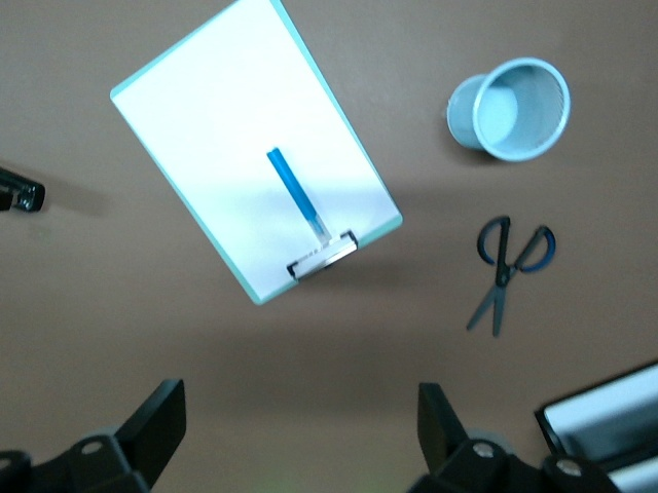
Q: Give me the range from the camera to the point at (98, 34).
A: 440 mm
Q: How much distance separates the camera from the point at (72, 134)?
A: 470 mm
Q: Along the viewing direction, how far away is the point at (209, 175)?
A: 480 mm
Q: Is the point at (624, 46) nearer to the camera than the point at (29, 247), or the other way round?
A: the point at (624, 46)
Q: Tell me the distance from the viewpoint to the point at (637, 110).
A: 457 mm
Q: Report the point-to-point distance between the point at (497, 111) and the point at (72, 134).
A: 499 mm
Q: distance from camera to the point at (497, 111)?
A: 452 mm
